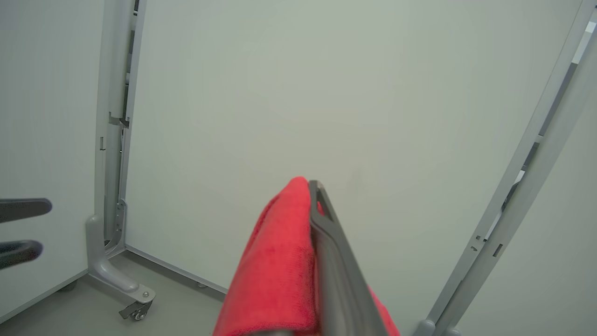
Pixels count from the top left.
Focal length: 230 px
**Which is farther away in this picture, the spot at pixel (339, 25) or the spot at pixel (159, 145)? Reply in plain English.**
It's the spot at pixel (159, 145).

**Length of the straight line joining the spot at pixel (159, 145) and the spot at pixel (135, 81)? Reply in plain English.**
About 18.4 cm, straight-line.

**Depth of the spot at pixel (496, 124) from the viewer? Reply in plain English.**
47.0 cm.

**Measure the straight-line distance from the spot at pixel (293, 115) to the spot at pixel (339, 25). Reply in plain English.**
~21.7 cm

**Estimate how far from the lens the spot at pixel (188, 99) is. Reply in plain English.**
Looks like 60.2 cm.

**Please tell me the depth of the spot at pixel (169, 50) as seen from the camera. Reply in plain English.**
Looks like 57.7 cm.

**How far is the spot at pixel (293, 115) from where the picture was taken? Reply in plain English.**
Around 55.4 cm.

